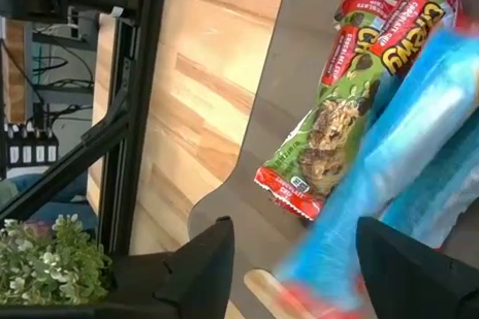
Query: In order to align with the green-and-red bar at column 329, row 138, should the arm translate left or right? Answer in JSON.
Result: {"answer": "right"}
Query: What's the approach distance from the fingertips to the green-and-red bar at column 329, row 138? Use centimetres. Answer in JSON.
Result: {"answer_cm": 6.3}
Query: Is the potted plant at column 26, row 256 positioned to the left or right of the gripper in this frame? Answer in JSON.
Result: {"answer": "left"}
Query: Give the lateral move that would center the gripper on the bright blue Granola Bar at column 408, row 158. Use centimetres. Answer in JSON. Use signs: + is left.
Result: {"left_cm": -4.6}
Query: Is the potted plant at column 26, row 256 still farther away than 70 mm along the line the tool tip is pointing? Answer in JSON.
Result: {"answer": true}
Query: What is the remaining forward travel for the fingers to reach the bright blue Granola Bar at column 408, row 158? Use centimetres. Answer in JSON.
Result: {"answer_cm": 3.8}
